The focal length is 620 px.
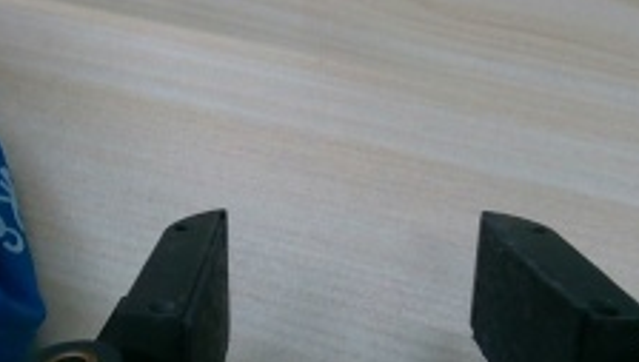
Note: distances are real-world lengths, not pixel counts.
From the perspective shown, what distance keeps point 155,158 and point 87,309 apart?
0.038 meters

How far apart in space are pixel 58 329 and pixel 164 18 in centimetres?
9.0

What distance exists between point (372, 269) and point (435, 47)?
0.066 metres

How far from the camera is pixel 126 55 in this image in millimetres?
162

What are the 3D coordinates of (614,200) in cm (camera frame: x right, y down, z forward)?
(6.1, 0.4, 13.0)

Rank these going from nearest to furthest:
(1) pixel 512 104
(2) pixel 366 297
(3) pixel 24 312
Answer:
(3) pixel 24 312 → (2) pixel 366 297 → (1) pixel 512 104

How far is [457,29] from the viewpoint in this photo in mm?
163

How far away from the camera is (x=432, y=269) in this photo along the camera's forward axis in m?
0.121

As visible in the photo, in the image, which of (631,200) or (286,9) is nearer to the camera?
(631,200)

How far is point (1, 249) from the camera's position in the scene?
10.2cm

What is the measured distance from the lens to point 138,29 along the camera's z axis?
0.167 metres

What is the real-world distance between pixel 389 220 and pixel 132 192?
0.056 meters

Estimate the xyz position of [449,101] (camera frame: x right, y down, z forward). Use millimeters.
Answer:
(30, -19, 148)

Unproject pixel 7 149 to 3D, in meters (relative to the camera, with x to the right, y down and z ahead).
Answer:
(-0.073, -0.007, 0.144)

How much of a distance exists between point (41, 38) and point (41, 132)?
0.035m

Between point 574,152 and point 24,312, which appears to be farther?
point 574,152

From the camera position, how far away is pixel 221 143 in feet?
0.468

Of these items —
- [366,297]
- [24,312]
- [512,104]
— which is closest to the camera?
[24,312]

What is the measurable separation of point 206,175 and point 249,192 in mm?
11

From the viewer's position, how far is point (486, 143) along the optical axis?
14.0 centimetres

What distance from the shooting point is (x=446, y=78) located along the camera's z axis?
0.499 feet

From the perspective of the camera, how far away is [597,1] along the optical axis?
0.549 ft

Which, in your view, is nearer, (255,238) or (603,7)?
(255,238)
